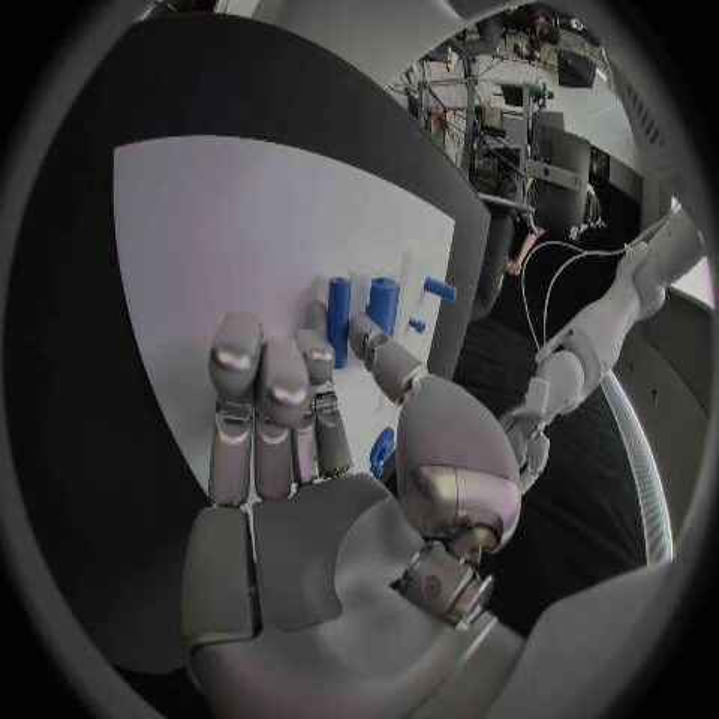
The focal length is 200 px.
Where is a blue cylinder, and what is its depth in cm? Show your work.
Pixel: (382, 292)
Edges: (368, 303), (398, 308)
Apparent size = √((398 - 368)² + (308 - 303)²) = 30 px
Physical size ≈ 2.5 cm
Depth = focal length · physical size / apparent size = 200 · 2.5 / 30 = 16.7 cm
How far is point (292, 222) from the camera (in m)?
0.11
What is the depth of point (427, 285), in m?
0.24
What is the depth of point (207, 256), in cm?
8.1
